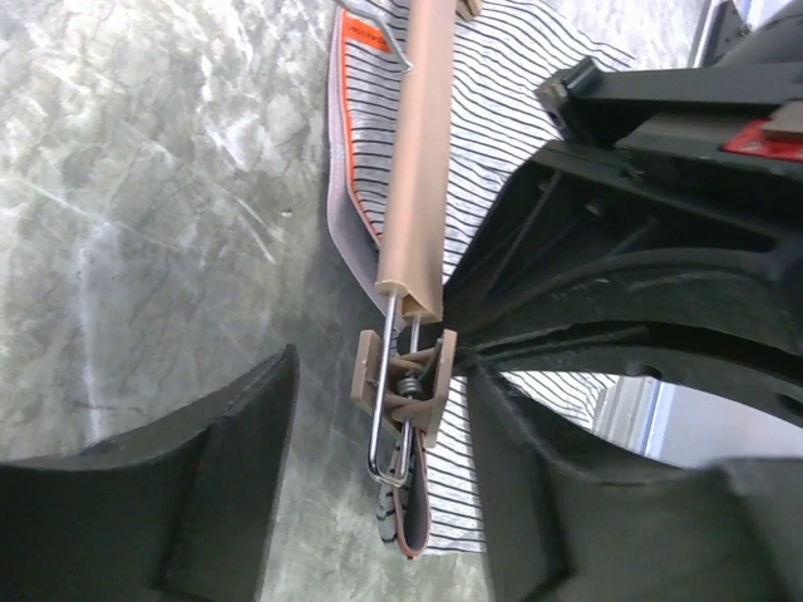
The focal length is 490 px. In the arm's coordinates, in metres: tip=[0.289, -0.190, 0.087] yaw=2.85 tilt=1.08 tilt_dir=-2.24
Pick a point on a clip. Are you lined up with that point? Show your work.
Clip: pixel (409, 376)
Spot straight below the gripper: (380, 362)
Error right in the picture: about 0.007 m
Error up in the picture: about -0.005 m
Picture right, in the arm's axes = (cos(yaw), sin(yaw)) = (cos(2.85), sin(2.85)) = (-0.958, 0.287)
Picture up, in the arm's axes = (-sin(yaw), cos(yaw)) = (-0.287, -0.958)
Move = error right * picture right + error up * picture up = 0.007 * (-0.958, 0.287) + (-0.005) * (-0.287, -0.958) = (-0.005, 0.007) m
Goal = tip + move = (0.289, -0.190) + (-0.005, 0.007) = (0.284, -0.183) m
Length of the move = sqrt((-0.005)^2 + 0.007^2) = 0.009 m
Lined up (within 0.02 m)? 0.009 < 0.02, so yes
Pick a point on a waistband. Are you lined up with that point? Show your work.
Waistband: pixel (345, 213)
Spot straight below the gripper: (380, 362)
Error right in the picture: about 0.027 m (measured in the arm's xy plane; from this camera angle, the point appears left of the landing spot)
Error up in the picture: about 0.067 m
Picture right, in the arm's axes = (cos(yaw), sin(yaw)) = (cos(2.85), sin(2.85)) = (-0.958, 0.287)
Picture up, in the arm's axes = (-sin(yaw), cos(yaw)) = (-0.287, -0.958)
Move = error right * picture right + error up * picture up = 0.027 * (-0.958, 0.287) + 0.067 * (-0.287, -0.958) = (-0.045, -0.056) m
Goal = tip + move = (0.289, -0.190) + (-0.045, -0.056) = (0.244, -0.246) m
Length of the move = sqrt((-0.045)^2 + (-0.056)^2) = 0.072 m
Lined up (within 0.02 m)? 0.072 >= 0.02, so no
